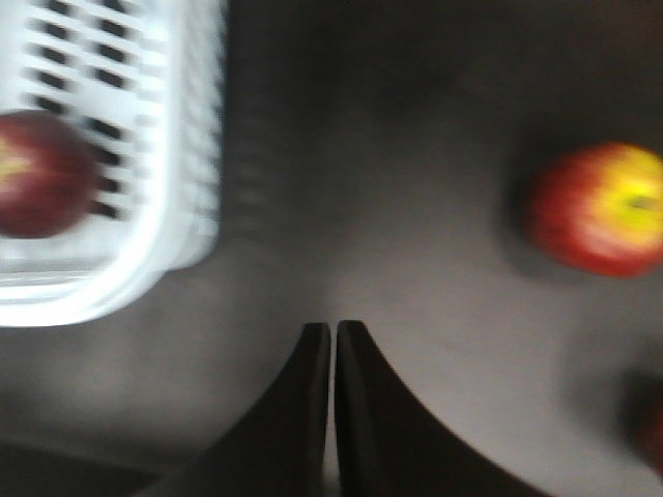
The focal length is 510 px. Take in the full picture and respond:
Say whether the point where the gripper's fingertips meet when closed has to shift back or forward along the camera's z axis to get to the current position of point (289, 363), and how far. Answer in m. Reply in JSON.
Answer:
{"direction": "back", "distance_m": 0.027}

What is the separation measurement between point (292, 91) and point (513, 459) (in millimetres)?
272

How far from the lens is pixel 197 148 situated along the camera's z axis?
0.299 m

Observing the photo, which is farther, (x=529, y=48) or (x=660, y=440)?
(x=529, y=48)

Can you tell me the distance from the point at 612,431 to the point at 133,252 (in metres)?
0.294

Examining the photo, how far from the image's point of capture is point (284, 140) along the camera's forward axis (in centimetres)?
34.3

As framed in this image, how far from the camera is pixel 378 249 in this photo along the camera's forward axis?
333 mm

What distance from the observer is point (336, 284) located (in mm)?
332

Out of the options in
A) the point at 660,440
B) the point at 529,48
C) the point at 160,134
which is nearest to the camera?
the point at 160,134

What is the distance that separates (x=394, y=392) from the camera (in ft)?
0.284

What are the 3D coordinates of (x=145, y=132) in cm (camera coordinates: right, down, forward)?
(-12.3, -6.9, 34.4)

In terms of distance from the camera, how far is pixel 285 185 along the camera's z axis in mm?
339

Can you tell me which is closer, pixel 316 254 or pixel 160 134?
pixel 160 134

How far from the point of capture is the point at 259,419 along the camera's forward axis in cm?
7.8

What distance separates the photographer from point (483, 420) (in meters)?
0.318

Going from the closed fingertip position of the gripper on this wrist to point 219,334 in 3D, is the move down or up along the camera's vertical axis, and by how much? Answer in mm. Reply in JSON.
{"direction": "down", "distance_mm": 35}

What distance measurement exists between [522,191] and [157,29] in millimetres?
237

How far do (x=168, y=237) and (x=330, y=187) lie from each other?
0.163 m

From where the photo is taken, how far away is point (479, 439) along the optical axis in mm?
317

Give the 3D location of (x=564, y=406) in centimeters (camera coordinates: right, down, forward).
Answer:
(14.2, 10.4, 31.6)

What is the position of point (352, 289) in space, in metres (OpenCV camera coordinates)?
(0.014, 0.035, 0.331)

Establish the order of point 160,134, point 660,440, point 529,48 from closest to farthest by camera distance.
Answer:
point 160,134 → point 660,440 → point 529,48

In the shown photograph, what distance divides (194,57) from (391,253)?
16.6cm

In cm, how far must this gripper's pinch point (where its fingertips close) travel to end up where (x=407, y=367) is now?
21.6

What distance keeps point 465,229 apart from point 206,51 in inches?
7.52

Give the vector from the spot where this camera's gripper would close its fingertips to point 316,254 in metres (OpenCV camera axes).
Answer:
(-0.009, -0.017, 0.214)
